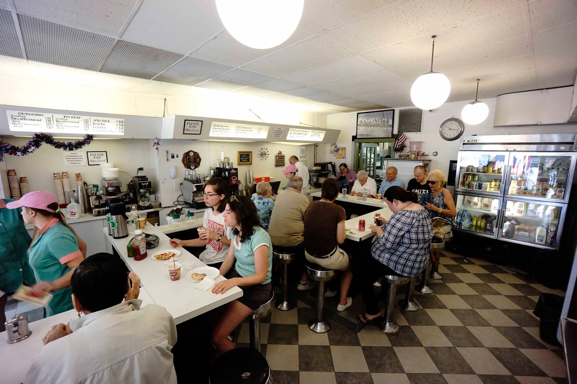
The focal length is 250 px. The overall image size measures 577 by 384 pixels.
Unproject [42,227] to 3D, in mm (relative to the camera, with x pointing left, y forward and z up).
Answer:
(1753, 1788, -255)

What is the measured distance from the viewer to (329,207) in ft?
8.78

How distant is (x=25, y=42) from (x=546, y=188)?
22.4ft

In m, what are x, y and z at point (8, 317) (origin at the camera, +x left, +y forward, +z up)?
(3.27, 2.94, -1.47)

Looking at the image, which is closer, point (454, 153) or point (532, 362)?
point (532, 362)

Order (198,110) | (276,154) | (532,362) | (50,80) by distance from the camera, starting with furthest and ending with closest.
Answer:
(276,154), (198,110), (50,80), (532,362)

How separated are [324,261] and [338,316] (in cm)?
78

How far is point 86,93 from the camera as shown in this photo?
12.9ft

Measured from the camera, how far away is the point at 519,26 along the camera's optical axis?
2115mm

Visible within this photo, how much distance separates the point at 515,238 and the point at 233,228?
4.77 meters

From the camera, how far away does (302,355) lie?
239 centimetres

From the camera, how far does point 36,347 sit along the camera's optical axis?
123 cm

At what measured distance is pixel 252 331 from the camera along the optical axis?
212 cm

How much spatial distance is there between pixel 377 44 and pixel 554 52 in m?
1.93

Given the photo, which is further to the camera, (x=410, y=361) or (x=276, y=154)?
(x=276, y=154)

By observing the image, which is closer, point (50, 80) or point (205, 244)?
point (205, 244)

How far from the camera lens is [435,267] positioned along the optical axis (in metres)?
3.79

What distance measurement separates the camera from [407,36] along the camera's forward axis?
2.33 meters

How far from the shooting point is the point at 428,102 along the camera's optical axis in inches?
89.0

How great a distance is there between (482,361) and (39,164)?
19.6ft

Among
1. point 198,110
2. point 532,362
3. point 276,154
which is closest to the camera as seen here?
point 532,362

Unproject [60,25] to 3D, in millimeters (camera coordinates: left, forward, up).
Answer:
(1850, 2039, 1350)

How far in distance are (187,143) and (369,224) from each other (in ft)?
12.1
